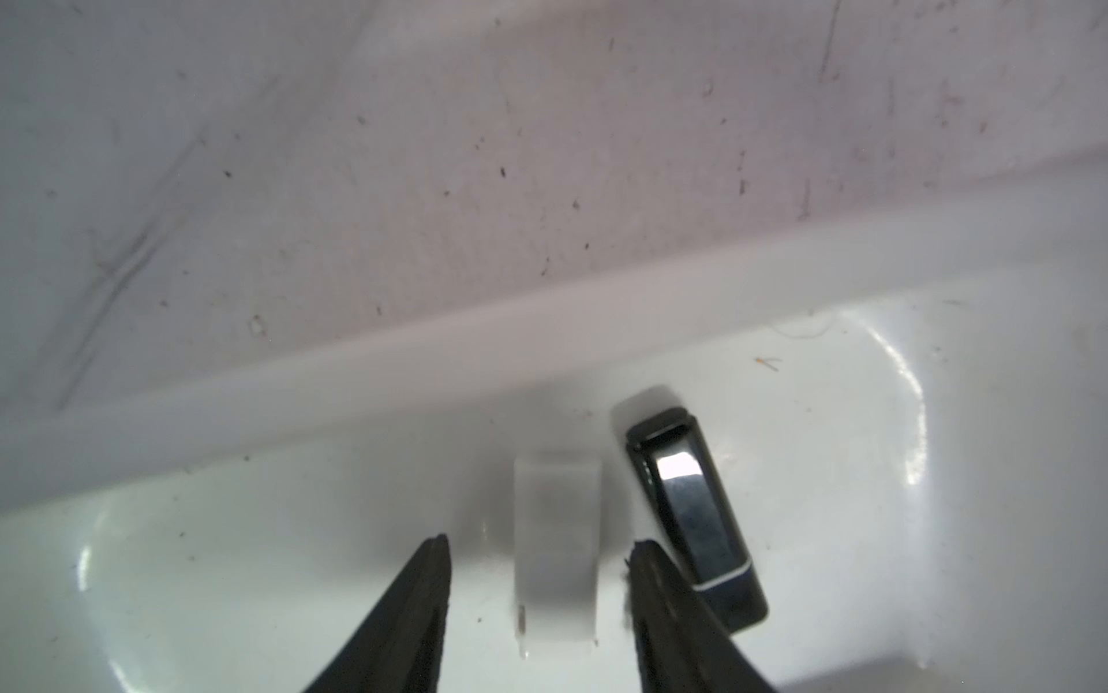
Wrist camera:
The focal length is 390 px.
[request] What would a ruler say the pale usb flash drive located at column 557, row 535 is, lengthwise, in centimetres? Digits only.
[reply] 4.9
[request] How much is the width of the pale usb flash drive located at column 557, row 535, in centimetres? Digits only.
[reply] 2.1
